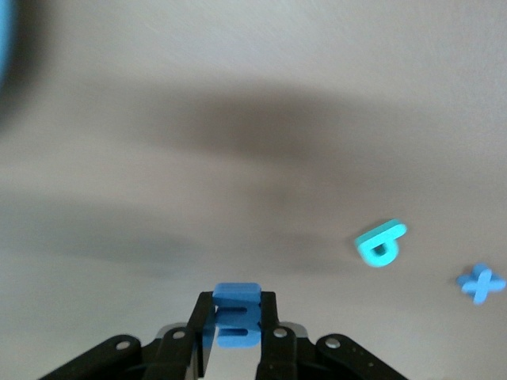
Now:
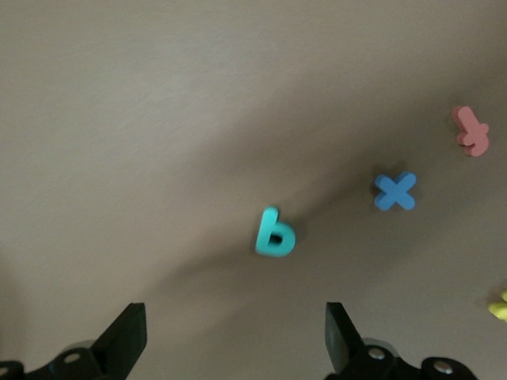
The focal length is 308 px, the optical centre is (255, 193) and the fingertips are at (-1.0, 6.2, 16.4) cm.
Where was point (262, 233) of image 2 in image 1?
[376, 239]
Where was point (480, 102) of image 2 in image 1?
out of view
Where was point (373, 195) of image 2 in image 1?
[462, 273]
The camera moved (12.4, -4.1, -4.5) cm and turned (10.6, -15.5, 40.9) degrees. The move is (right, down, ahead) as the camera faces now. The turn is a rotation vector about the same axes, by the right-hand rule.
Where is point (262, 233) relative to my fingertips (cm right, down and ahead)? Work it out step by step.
Match in image 1: (376, 239)
Lens distortion: small
With the camera's turn undone = (376, 239) rotated by (-10.6, 15.5, -40.9) degrees = (506, 165)
Shift in x = 506 - 262 = 244 px
Pixels from centre = 506 - 255 = 251 px
Depth = (focal length * move right - pixels from centre * move ahead) / shift = (308 * 12.4 - 251 * (-4.5)) / 244 = (3819.2 - (-1129.5)) / 244 = 4948.7 / 244 = 20.3 cm
Right of the camera = (x - centre x) * depth / focal length = (262 - 255) * 20.3 / 308 = 0.5 cm
Down from the camera = (y - centre y) * depth / focal length = (233 - 193) * 20.3 / 308 = 2.6 cm
Offset = (right, down, depth) - fingertips = (0.5, 2.6, 20.3) - (-1.0, 6.2, 16.4) = (1.5, -3.6, 3.9) cm
Would the fingertips close on that exact spot? no
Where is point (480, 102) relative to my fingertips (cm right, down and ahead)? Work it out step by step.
Match in image 1: out of view, so can't triangulate
Estimated depth ≈ 19.2 cm
Right of the camera ≈ 14.2 cm
Down from the camera ≈ -5.7 cm
Offset = (right, down, depth) - fingertips = (14.2, -5.7, 19.2) - (-1.0, 6.2, 16.4) = (15.2, -11.9, 2.8) cm
Would the fingertips close on that exact spot? no
